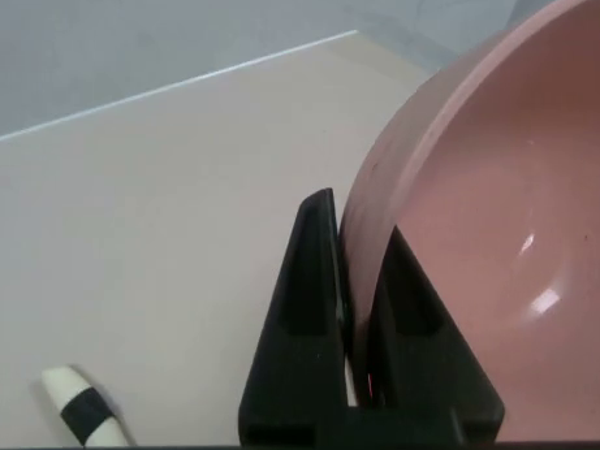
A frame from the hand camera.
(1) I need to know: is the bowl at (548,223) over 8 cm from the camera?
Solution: yes
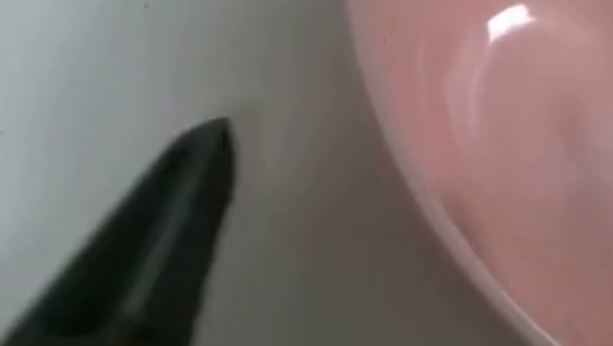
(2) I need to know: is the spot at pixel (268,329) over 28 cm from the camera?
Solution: no
